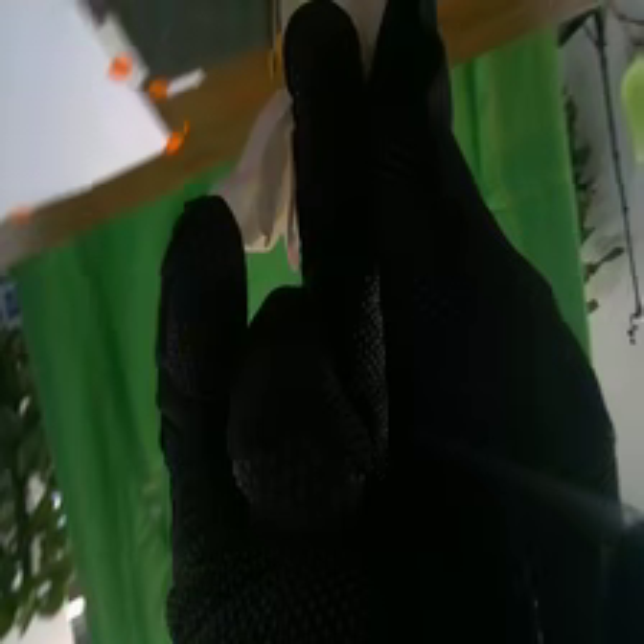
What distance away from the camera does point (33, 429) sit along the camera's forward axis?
2.334m

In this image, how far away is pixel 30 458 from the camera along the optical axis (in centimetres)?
232.5

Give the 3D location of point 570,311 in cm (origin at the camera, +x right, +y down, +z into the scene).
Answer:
(91.3, -1.7, 119.9)

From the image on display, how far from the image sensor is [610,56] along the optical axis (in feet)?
7.534

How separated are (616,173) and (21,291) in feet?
11.465

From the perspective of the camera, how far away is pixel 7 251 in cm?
31.3

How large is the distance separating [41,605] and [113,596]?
1843 mm

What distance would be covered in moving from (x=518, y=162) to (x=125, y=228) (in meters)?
1.435

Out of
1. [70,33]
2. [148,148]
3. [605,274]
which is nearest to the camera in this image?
[70,33]

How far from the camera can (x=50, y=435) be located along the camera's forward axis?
1.125 m

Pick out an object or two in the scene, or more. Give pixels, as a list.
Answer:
- pale flower [263,179]

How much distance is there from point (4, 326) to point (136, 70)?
9.878ft

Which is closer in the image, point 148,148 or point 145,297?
point 148,148

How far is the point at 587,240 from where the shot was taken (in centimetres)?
259.1

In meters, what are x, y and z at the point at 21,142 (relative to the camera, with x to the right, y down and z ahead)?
(-0.206, -0.068, 0.219)

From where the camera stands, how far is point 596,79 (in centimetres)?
237.5

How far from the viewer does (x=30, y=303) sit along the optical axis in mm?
1109

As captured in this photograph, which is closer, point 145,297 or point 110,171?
point 110,171
